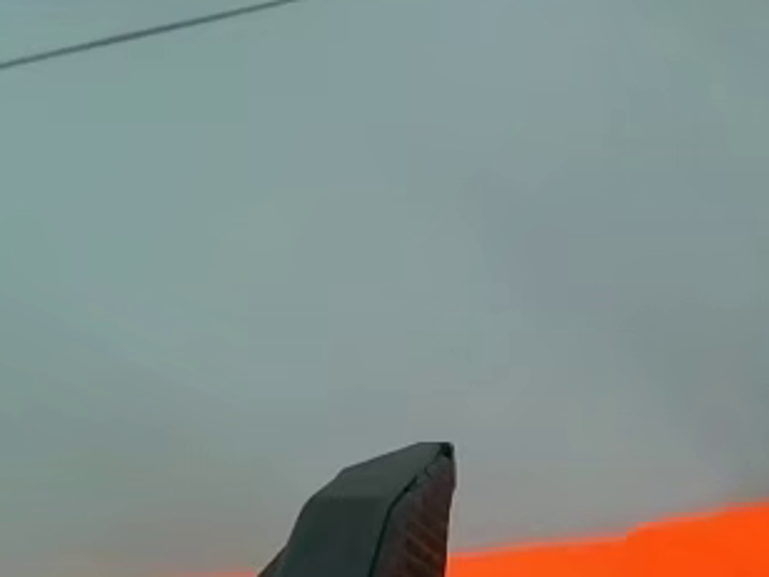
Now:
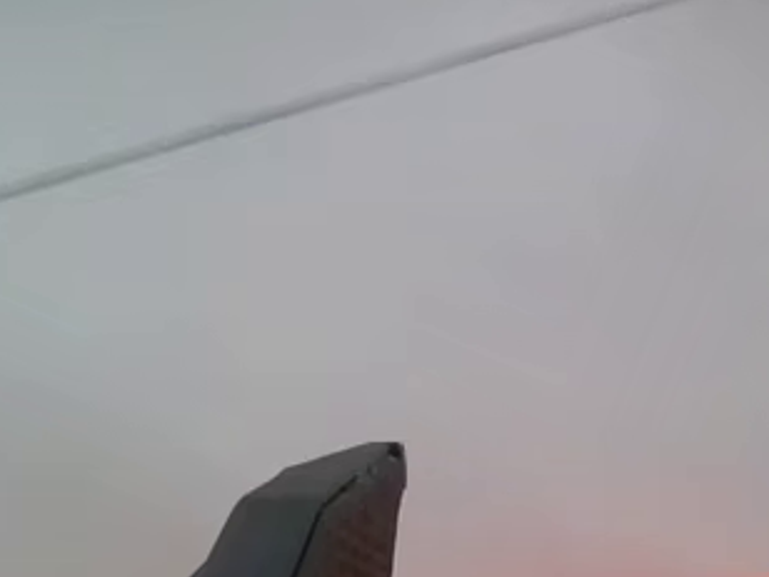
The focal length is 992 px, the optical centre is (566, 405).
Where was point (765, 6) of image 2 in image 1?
out of view
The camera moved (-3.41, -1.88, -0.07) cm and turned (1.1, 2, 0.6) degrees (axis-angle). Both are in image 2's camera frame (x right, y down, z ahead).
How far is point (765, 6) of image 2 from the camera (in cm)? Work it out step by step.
In image 1: out of view, so can't triangulate
Depth by eye ~ 38.2 cm
